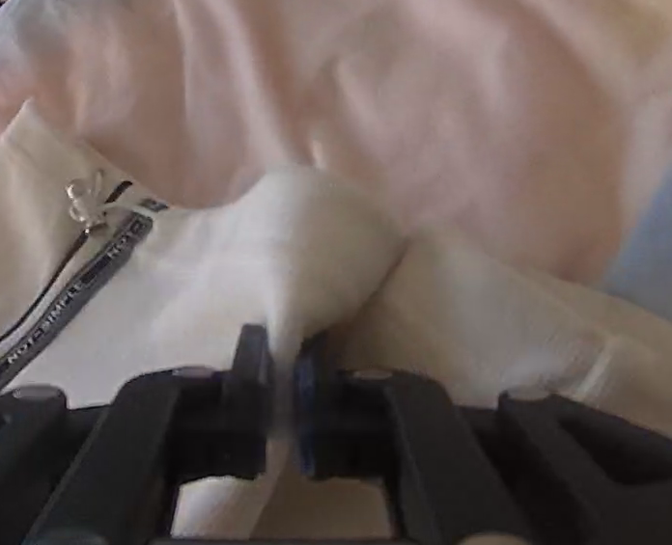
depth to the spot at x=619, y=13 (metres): 0.19
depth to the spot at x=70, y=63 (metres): 0.33
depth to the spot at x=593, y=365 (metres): 0.11
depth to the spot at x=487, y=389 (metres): 0.12
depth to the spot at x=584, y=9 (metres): 0.20
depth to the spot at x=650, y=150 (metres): 0.16
